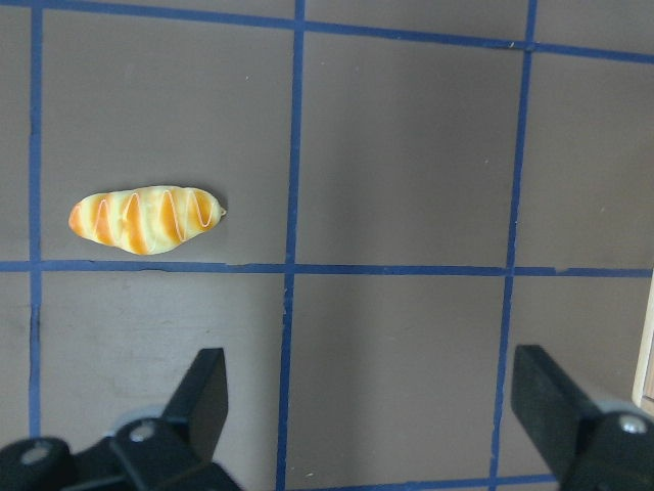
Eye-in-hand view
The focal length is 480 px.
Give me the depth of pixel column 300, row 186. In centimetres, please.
47.3
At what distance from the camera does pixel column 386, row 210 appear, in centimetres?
48.8
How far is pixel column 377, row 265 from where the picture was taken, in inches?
19.4
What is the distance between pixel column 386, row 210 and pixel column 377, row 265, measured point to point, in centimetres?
5.7
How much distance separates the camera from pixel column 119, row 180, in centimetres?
44.8
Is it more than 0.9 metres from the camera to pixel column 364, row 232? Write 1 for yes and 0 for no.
0
